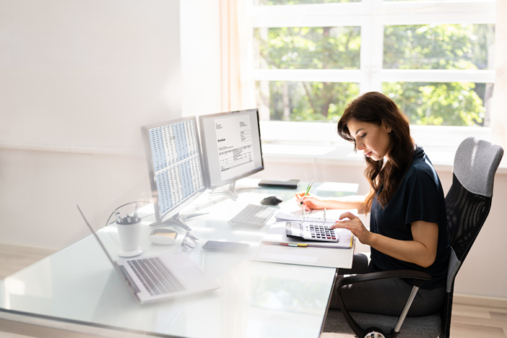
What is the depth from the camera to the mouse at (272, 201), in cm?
178.9
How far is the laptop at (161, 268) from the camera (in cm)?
88.9
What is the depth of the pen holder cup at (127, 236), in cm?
98.7
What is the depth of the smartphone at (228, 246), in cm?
124.3
